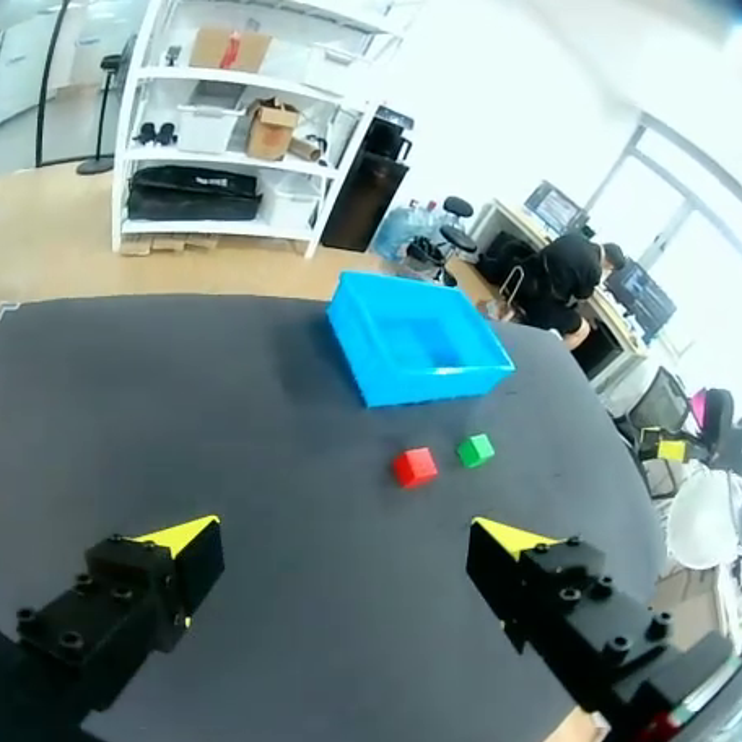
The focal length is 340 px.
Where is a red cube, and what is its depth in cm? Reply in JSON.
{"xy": [414, 467], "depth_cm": 32.9}
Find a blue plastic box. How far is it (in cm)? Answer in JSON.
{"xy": [417, 342], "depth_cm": 49.8}
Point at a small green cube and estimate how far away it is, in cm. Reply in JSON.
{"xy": [475, 451], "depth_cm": 38.0}
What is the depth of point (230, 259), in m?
1.62
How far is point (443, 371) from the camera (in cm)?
36.9
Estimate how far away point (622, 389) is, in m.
2.29
